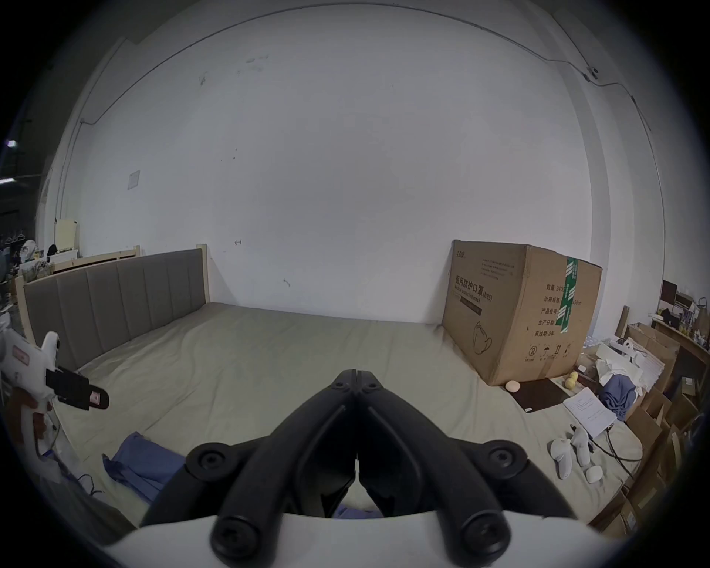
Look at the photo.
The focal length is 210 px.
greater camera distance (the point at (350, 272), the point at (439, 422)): the point at (350, 272)
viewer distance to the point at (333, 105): 949 millimeters
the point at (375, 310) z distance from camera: 1189 millimeters
